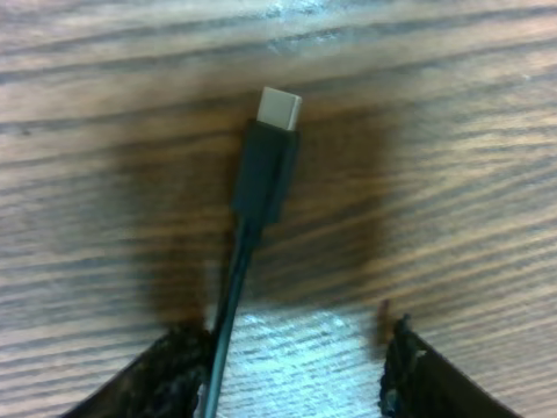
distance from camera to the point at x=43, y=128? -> 0.087 metres
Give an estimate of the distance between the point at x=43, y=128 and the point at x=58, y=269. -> 0.035 metres
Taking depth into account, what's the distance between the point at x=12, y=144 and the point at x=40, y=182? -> 0.010 metres
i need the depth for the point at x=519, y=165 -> 0.090 metres
